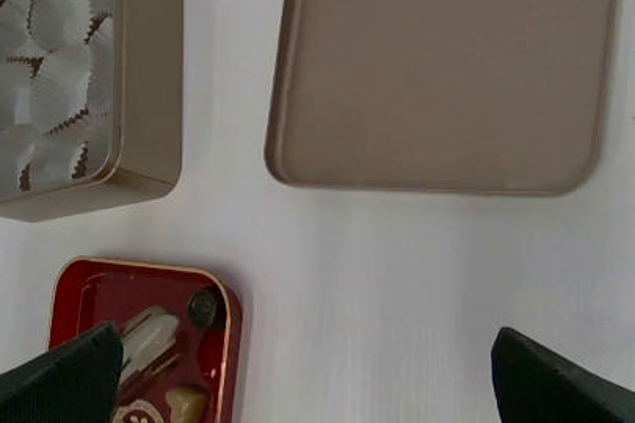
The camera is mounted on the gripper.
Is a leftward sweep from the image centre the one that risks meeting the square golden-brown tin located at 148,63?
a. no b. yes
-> b
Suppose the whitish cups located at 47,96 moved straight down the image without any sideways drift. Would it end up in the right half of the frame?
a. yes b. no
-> b
